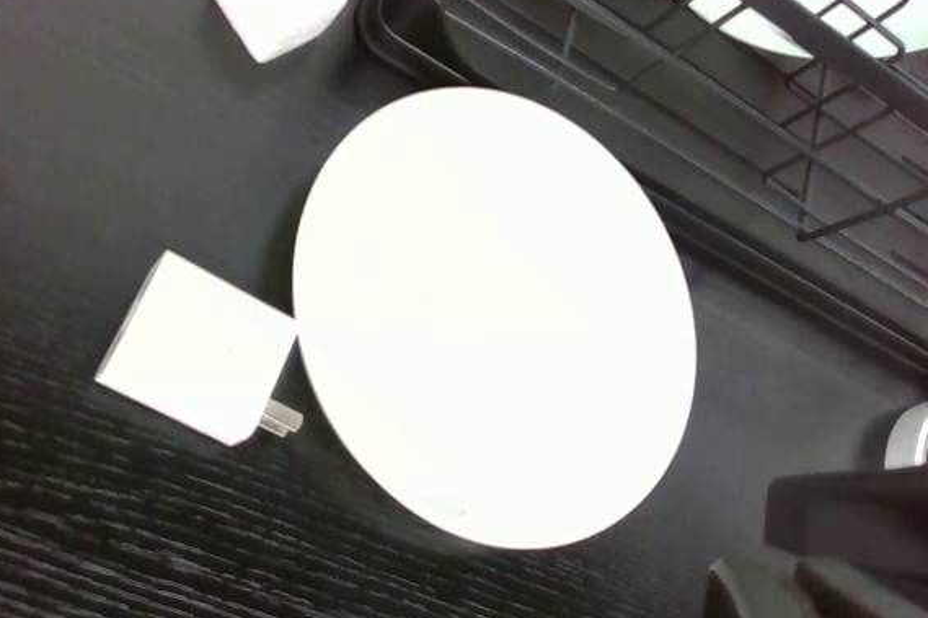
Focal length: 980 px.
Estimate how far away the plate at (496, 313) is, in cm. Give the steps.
Physical size ≈ 19.2 cm
Edges: (494, 90), (494, 545)
Apparent size = 545 − 90 = 455 px
Depth = focal length × physical size / apparent size = 980 × 19.2 / 455 = 41.4 cm
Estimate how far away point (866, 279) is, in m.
0.506
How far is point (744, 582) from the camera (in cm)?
10.3
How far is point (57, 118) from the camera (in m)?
0.362
